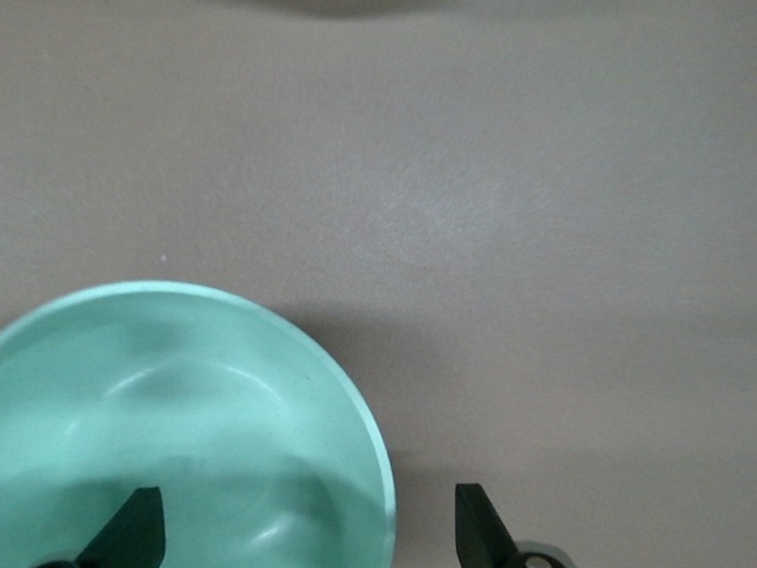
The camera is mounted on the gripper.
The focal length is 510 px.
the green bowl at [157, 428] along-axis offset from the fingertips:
2.4 centimetres
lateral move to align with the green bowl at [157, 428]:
left 5.7 centimetres
